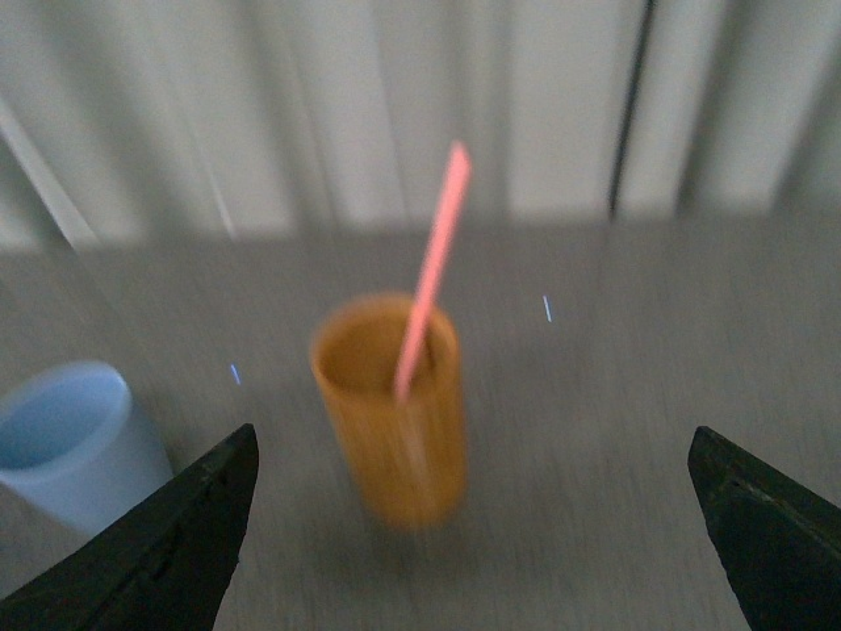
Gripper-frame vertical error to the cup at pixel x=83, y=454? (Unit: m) down 0.125m
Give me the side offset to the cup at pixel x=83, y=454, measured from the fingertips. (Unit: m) left 0.184m
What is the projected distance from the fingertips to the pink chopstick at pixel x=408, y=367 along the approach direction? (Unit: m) around 0.131m
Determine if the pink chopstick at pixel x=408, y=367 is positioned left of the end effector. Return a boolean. true
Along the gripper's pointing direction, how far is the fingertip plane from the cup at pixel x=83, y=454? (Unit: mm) around 123mm
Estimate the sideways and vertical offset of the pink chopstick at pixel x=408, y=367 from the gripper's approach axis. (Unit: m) left 0.015m / down 0.075m
